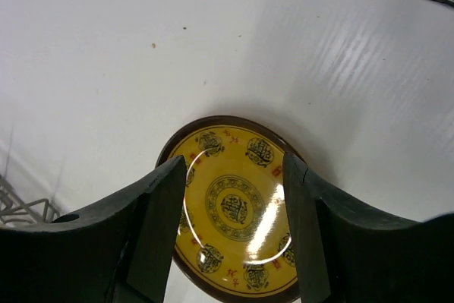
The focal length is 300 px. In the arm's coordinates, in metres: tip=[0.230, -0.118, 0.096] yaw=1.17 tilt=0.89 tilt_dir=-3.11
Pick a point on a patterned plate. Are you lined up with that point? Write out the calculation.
Patterned plate: pixel (233, 244)
Where the gripper would land if it went straight down: (277, 144)
Gap right in the picture ~ -0.041 m
Gap up in the picture ~ -0.083 m
Picture right, in the arm's axes = (cos(yaw), sin(yaw)) = (cos(1.17), sin(1.17)) = (0.390, 0.921)
Picture up, in the arm's axes = (-sin(yaw), cos(yaw)) = (-0.921, 0.390)
Move = gap right * picture right + gap up * picture up = -0.041 * (0.390, 0.921) + (-0.083) * (-0.921, 0.390) = (0.060, -0.070) m
New position = tip + move = (0.230, -0.118) + (0.060, -0.070) = (0.290, -0.188) m
Distance to move = sqrt(0.060**2 + (-0.070)**2) = 0.092 m
Lined up (within 0.02 m)? 0.092 >= 0.02, so no
